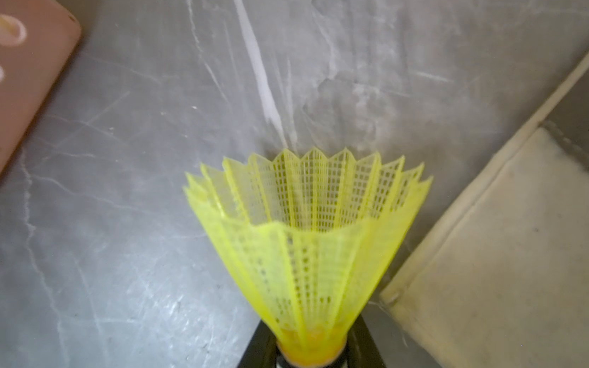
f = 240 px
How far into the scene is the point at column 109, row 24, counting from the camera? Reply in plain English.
I'd estimate 105 millimetres.
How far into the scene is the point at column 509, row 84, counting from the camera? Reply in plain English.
I'd estimate 93 millimetres.
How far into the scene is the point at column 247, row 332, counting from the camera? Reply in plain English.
I'd estimate 101 millimetres.
